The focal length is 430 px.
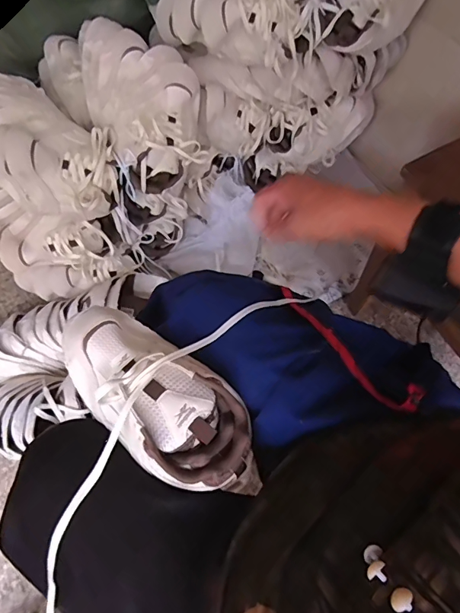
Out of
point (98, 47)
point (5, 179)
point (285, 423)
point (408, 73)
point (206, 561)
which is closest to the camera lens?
point (206, 561)

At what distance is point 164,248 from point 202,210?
0.143 metres

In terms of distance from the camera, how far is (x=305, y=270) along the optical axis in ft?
3.160

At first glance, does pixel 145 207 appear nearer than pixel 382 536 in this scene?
No

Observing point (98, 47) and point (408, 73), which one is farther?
point (408, 73)

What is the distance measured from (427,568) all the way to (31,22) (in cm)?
106.7

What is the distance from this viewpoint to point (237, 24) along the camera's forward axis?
0.688m

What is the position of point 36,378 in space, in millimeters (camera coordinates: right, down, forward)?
(-369, 137, 819)

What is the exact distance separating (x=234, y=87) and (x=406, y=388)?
0.685 meters

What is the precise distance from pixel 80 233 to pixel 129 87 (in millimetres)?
270

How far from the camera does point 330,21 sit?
720 mm

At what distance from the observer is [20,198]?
0.699m

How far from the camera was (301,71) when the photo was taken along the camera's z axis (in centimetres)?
80.7

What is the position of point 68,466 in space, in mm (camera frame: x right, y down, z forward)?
(-150, 149, 399)

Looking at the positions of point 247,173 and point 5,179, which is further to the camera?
point 247,173

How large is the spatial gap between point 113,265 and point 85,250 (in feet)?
0.336

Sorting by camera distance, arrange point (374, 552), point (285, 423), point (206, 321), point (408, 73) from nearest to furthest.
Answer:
point (374, 552), point (285, 423), point (206, 321), point (408, 73)

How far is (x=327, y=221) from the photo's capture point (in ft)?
1.282

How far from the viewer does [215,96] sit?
2.597 ft

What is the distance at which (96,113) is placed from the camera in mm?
767

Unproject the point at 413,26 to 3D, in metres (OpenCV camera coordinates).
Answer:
(0.356, -0.544, 0.836)

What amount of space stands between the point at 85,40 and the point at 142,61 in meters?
0.124

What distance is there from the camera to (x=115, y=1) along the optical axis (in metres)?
0.837
